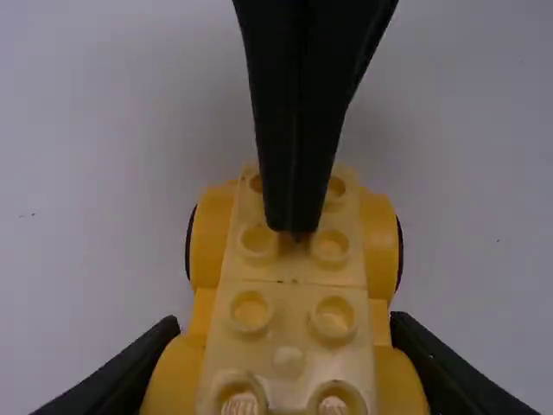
Is the spot at 78,298 farther from the camera than the spot at 315,347? Write 1 for yes and 0 for no.

1

how far apart the spot at 386,304 and the spot at 155,39
Tell me briefly.

The spot at 386,304 and the spot at 155,39 sit about 21.7 cm from each other.

From the spot at 322,127, how far is the spot at 78,298? Tell me briefly.

Measured in 3D, the distance from the spot at 322,127 to the spot at 78,298 is 10.1 cm.

For this image, is the spot at 322,127 less than 8 cm away from the camera? Write 1 for yes and 0 for no.

1

